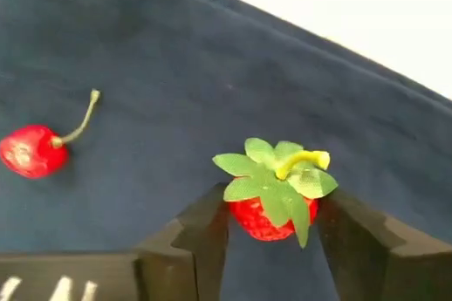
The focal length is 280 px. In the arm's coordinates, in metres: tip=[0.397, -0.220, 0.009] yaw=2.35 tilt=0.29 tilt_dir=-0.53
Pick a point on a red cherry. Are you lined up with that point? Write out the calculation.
Red cherry: pixel (30, 151)
Where the gripper would land: (276, 191)
Gap right in the image ≈ -0.105 m
Gap up in the image ≈ 0.009 m
Image right, in the arm's axes = (cos(yaw), sin(yaw)) = (cos(2.35), sin(2.35)) = (-0.703, 0.711)
Image up, in the arm's axes = (-sin(yaw), cos(yaw)) = (-0.711, -0.703)
Move = gap right × image right + gap up × image up = -0.105 × (-0.703, 0.711) + 0.009 × (-0.711, -0.703) = (0.067, -0.081) m
Target = tip + move = (0.397, -0.220) + (0.067, -0.081) = (0.464, -0.301) m
Distance to move = √(0.067² + (-0.081)²) = 0.105 m
Lined up (within 0.02 m)? 0.105 ≥ 0.02, so no
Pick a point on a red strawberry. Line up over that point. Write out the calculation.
Red strawberry: pixel (271, 204)
Where the gripper would land: (276, 191)
Gap right in the image ≈ 0.002 m
Gap up in the image ≈ 0.006 m (measured in the arm's xy plane; from this camera angle, the point appears below the landing spot)
Image right, in the arm's axes = (cos(yaw), sin(yaw)) = (cos(2.35), sin(2.35)) = (-0.703, 0.711)
Image up, in the arm's axes = (-sin(yaw), cos(yaw)) = (-0.711, -0.703)
Move = gap right × image right + gap up × image up = 0.002 × (-0.703, 0.711) + 0.006 × (-0.711, -0.703) = (-0.006, -0.003) m
Target = tip + move = (0.397, -0.220) + (-0.006, -0.003) = (0.391, -0.223) m
Distance to move = √((-0.006)² + (-0.003)²) = 0.007 m
Lined up already (within 0.02 m)? 0.007 < 0.02, so yes
